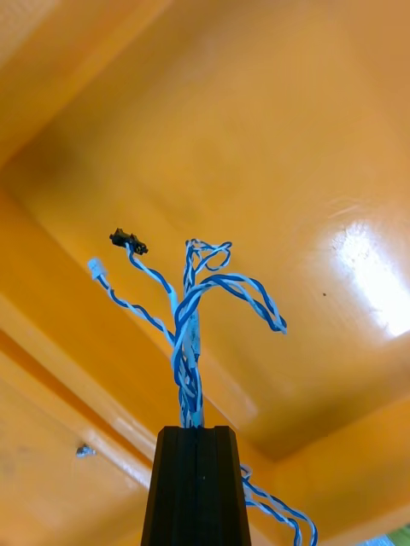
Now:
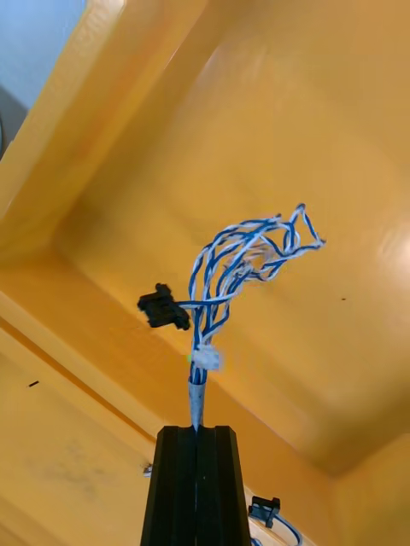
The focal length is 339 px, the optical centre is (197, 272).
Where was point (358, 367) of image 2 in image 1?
[316, 358]
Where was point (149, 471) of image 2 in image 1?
[83, 451]
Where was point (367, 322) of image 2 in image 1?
[334, 315]
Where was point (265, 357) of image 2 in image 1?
[227, 341]
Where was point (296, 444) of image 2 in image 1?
[243, 428]
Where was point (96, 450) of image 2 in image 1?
[22, 426]
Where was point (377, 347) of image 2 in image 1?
[337, 340]
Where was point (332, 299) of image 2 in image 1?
[306, 289]
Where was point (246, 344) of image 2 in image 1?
[210, 325]
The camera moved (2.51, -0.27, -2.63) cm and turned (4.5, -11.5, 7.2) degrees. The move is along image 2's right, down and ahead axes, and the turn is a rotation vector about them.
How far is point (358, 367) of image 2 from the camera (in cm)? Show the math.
In image 1: (316, 358)
Lens distortion: small
With the camera's turn undone = (316, 358) rotated by (-4.5, 11.5, -7.2) degrees = (417, 375)
Parallax in x = 417 - 358 = 59 px
Pixels from centre = 417 - 197 = 220 px
Depth = (focal length × move right - pixels from centre × move ahead) / parallax = (339 × 2.51 - 220 × (-2.63)) / 59 = (850.89 - (-578.6)) / 59 = 1429.49 / 59 = 24.2 cm
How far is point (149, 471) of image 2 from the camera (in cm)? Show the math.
In image 1: (83, 451)
Lens distortion: small
With the camera's turn undone = (83, 451) rotated by (-4.5, 11.5, -7.2) degrees = (176, 487)
Parallax in x = 176 - 149 = 27 px
Pixels from centre = 176 - 197 = -21 px
Depth = (focal length × move right - pixels from centre × move ahead) / parallax = (339 × 2.51 - (-21) × (-2.63)) / 27 = (850.89 - 55.23) / 27 = 795.66 / 27 = 29.5 cm
